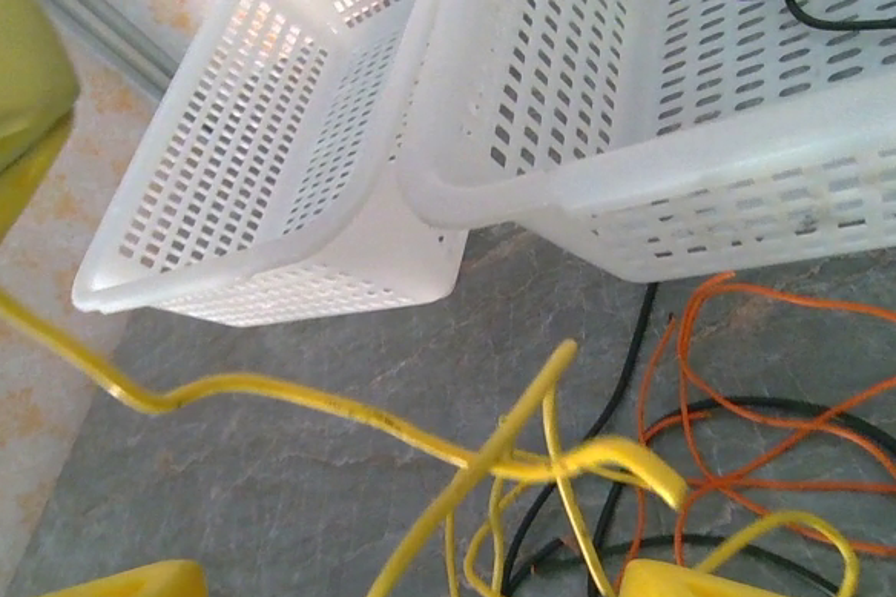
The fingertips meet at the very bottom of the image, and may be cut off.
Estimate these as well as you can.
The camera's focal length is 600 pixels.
Query: What is the depth value of the white basket @ (x=672, y=138) (cm)? Roughly is fine.
Result: I'd estimate 13 cm.
Query: Is the white basket @ (x=672, y=138) to the gripper's left or to its right?
Result: Right, I think.
Query: Gripper vs the white basket @ (x=672, y=138) in the camera picture: move up or move down to point straight at it?
Result: Should be up.
